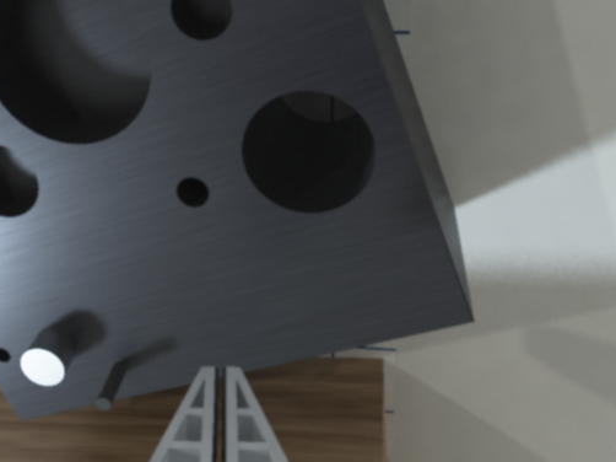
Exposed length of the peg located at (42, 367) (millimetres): 10
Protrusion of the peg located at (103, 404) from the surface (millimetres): 15
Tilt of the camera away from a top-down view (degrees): 31
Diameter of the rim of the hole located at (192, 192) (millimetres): 9
